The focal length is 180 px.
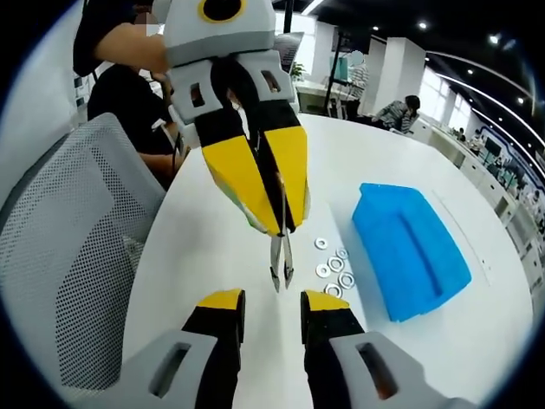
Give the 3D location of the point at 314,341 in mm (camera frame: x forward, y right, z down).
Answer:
(58, 17, 56)

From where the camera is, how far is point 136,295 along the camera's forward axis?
130mm

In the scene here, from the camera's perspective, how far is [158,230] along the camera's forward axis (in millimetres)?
194

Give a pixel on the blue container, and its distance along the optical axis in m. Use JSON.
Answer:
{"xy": [412, 249], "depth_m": 0.199}

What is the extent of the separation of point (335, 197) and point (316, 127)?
13.53 inches

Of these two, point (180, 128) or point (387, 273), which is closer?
point (180, 128)

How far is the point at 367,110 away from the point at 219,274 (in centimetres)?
484.4

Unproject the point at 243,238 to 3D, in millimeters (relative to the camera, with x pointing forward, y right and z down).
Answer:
(200, -33, 38)

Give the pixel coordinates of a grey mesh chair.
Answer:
(75, 258)

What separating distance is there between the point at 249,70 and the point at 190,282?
0.18 m

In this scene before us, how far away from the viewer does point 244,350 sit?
113mm

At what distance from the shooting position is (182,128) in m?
0.08

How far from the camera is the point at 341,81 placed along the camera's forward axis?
140.9 cm

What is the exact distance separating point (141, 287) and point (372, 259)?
25.5 centimetres

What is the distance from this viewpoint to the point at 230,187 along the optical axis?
0.07m

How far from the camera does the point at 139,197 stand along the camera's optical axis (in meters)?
0.21

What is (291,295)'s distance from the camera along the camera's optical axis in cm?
15.5

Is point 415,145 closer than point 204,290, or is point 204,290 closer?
point 204,290
